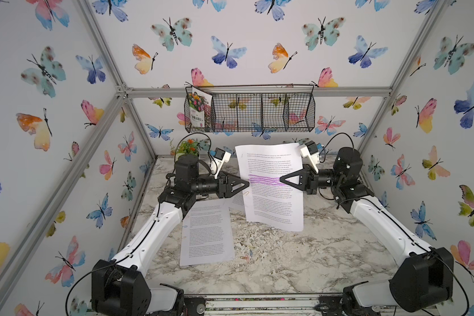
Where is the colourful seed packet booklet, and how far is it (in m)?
(197, 105), 0.916 m
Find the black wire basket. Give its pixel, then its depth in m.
(230, 108), 1.001 m
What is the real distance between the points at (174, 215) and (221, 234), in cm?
44.2
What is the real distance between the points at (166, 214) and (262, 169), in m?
0.31
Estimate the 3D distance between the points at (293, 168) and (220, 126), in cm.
59.7
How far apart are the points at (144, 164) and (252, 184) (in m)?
0.76
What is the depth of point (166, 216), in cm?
51.8
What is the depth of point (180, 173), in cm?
58.7
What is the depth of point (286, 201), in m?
0.69
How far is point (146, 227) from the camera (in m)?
0.49
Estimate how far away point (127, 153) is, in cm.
104.1
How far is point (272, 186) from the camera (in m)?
0.69
